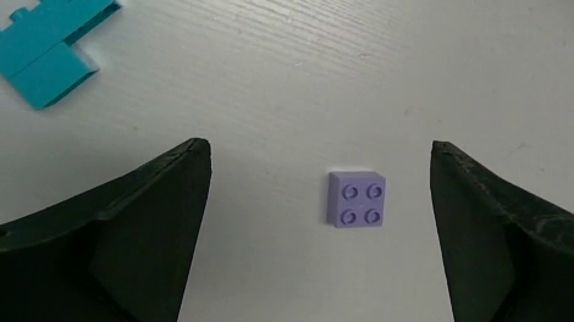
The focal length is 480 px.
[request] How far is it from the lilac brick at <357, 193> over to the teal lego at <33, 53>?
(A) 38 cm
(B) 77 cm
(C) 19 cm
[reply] C
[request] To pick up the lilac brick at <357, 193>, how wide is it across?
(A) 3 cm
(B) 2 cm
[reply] A
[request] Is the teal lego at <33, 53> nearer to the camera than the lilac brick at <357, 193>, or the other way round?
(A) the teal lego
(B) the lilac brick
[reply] A
